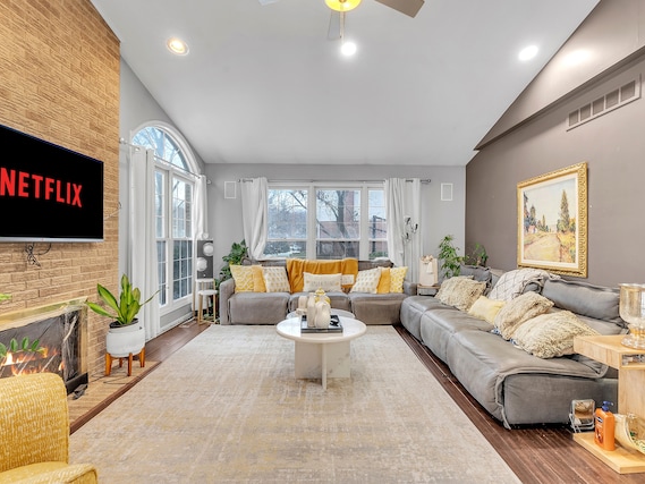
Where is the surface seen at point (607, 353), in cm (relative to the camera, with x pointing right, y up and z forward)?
(156, -61, 193)

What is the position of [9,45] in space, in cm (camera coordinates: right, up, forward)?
(-194, 122, 228)

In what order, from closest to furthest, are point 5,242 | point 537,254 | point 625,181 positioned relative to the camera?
1. point 5,242
2. point 625,181
3. point 537,254

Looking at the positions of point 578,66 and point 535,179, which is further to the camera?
point 535,179

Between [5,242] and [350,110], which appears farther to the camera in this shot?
[350,110]

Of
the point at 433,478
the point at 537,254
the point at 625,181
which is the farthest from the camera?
the point at 537,254

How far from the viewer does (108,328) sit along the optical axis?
3322mm

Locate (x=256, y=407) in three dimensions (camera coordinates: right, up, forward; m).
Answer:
(-0.46, -1.16, 2.53)

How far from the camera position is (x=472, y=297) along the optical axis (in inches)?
155

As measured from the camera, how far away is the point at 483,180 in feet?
17.1

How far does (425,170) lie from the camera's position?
231 inches

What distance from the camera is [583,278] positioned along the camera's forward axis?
3.14 metres

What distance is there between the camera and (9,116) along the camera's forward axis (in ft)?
7.53

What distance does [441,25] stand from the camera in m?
3.21

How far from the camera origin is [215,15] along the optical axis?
316cm

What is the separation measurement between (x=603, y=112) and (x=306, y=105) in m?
2.99

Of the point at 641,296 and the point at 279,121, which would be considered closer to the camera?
the point at 641,296

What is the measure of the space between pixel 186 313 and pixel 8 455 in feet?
13.4

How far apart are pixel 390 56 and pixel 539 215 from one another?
7.46ft

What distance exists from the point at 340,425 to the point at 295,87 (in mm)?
3467

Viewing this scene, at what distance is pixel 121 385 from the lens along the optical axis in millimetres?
2881

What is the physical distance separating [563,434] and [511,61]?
11.0 feet

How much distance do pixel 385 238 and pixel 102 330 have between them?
13.4 ft
